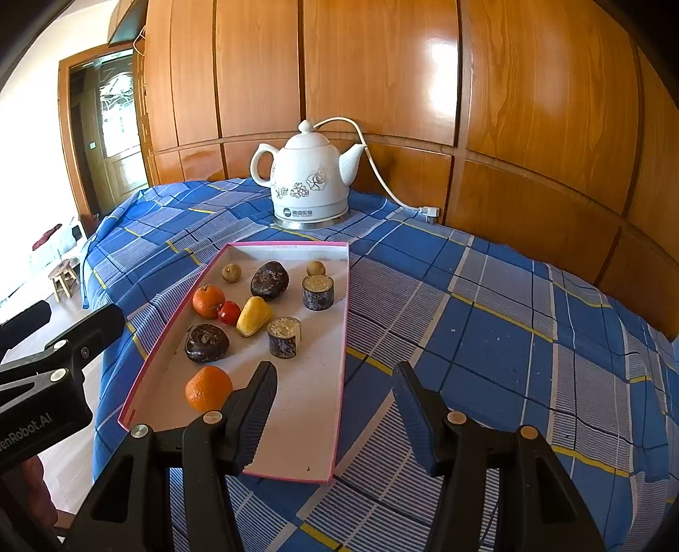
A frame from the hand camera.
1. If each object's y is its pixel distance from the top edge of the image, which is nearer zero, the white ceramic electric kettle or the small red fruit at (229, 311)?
the white ceramic electric kettle
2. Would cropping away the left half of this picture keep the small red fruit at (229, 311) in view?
no
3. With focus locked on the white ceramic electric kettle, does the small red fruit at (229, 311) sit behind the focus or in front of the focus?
in front of the focus
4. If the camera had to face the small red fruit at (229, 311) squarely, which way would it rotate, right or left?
left
